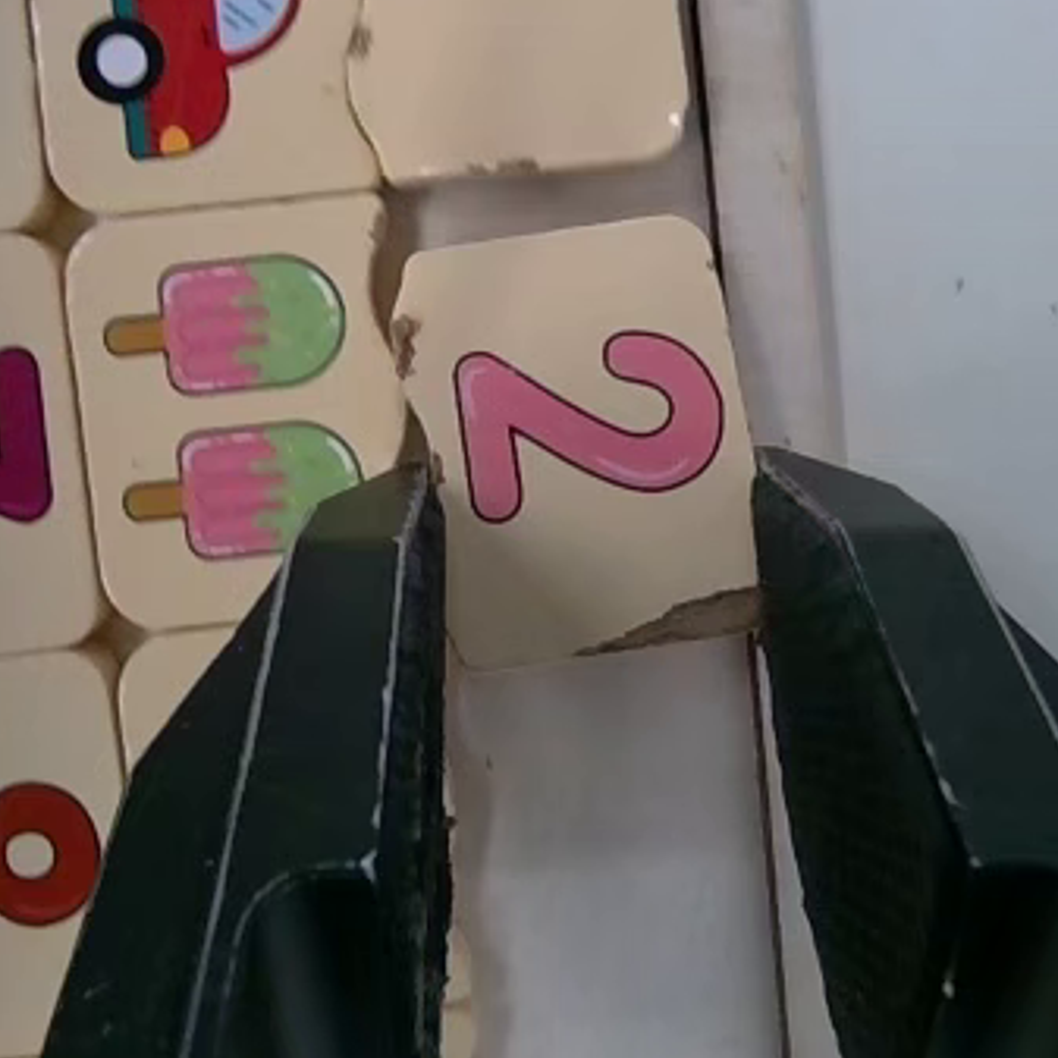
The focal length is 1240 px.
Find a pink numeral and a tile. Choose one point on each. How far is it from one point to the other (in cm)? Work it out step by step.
Pink numeral: pixel (503, 409), depth ≈ 10.1 cm
Tile: pixel (566, 356), depth ≈ 10.1 cm
Offset across the image ≈ 0.7 cm
Depth offset = 10.1 - 10.1 = 0.0 cm
Distance = √(offset across the image² + depth offset²) = √(0.7² + 0.0²) = 0.7 cm
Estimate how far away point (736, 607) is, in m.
0.100
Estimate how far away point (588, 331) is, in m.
0.101
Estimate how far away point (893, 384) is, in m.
0.113
